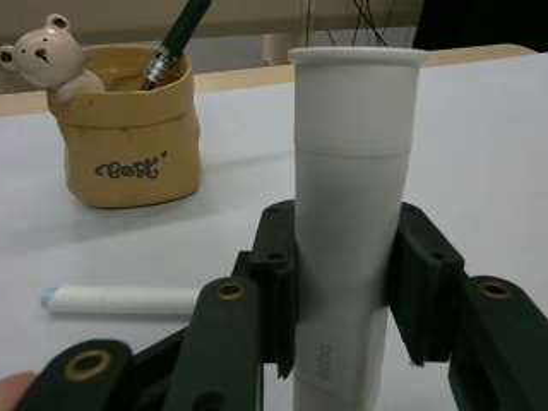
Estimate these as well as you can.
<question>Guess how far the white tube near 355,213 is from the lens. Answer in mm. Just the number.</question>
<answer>75</answer>
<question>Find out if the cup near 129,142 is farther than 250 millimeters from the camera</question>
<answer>no</answer>
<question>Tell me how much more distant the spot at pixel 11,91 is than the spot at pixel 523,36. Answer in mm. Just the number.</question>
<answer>352</answer>
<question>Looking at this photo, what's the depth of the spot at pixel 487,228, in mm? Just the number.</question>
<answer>228</answer>
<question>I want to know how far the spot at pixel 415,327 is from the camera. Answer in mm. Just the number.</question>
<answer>74</answer>
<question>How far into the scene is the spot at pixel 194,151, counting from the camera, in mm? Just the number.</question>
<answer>231</answer>
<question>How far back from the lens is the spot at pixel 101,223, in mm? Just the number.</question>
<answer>227</answer>
